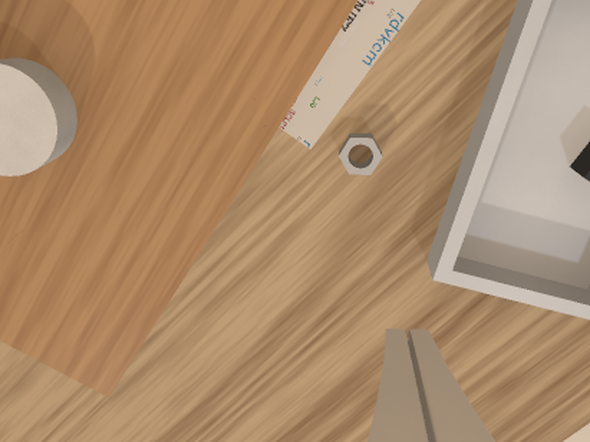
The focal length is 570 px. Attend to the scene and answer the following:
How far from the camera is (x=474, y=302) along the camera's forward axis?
0.320 m

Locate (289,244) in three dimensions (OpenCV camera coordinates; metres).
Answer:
(-0.003, 0.013, 0.317)

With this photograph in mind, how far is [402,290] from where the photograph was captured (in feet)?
1.053

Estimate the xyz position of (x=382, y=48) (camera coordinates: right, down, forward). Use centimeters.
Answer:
(4.3, -8.5, 27.2)

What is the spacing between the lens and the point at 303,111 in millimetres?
287

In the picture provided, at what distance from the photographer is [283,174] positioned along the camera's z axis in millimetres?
301

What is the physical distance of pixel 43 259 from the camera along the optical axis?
0.330m

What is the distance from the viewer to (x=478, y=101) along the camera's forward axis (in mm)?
278

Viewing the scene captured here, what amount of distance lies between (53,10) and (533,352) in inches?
12.47

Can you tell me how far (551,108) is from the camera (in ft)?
0.895

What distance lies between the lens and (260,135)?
292mm
